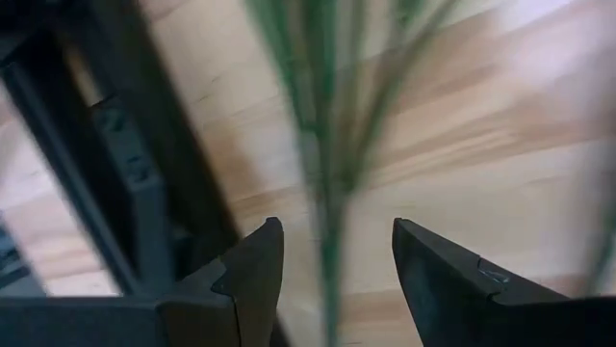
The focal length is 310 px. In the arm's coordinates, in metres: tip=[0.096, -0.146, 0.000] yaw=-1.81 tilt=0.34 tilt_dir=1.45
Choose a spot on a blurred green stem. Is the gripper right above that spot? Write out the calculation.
Blurred green stem: pixel (327, 173)
Where the gripper would land: (347, 213)
Offset right in the image ≈ -0.009 m
Offset up in the image ≈ 0.016 m
Image right, in the arm's axes = (cos(yaw), sin(yaw)) = (cos(-1.81), sin(-1.81)) = (-0.237, -0.972)
Image up, in the arm's axes = (-sin(yaw), cos(yaw)) = (0.972, -0.237)
Move = offset right × image right + offset up × image up = -0.009 × (-0.237, -0.972) + 0.016 × (0.972, -0.237) = (0.018, 0.005) m
Goal = tip + move = (0.096, -0.146) + (0.018, 0.005) = (0.114, -0.141) m
Length of the move = √(0.018² + 0.005²) = 0.019 m
Lined up (within 0.02 m)? 0.019 < 0.02, so yes
